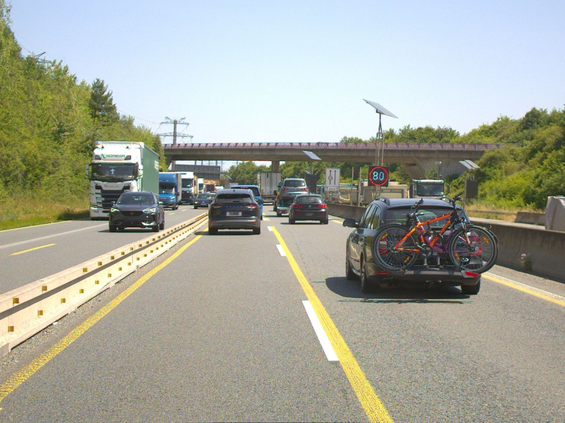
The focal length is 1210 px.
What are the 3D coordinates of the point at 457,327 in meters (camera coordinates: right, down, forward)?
(1.97, 1.30, 13.62)

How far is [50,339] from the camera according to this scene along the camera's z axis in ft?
39.4

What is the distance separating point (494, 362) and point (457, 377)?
3.23 ft

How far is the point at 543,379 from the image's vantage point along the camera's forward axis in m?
10.0

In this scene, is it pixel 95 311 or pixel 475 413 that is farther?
pixel 95 311

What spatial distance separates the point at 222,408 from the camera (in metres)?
8.47

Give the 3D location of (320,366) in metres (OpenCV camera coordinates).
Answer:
(0.33, 1.35, 10.63)

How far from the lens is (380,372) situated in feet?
33.4

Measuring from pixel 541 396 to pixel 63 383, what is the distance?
12.0ft

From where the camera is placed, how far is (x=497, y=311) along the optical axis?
1568 cm

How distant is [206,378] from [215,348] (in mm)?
1890

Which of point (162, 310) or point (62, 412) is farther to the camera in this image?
point (162, 310)

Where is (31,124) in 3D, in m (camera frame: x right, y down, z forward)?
(-14.52, -5.00, 69.92)

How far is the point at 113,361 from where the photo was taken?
35.2ft

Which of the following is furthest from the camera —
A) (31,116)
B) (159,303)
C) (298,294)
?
(31,116)

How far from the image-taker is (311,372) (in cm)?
1019

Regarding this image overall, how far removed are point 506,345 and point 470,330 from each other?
1330 mm

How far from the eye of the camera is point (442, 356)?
11.4 m

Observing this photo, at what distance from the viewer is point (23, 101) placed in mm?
70628

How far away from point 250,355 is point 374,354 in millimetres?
1142

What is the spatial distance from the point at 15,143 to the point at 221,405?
60288 mm

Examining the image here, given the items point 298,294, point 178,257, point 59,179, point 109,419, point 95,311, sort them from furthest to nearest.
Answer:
1. point 59,179
2. point 178,257
3. point 298,294
4. point 95,311
5. point 109,419
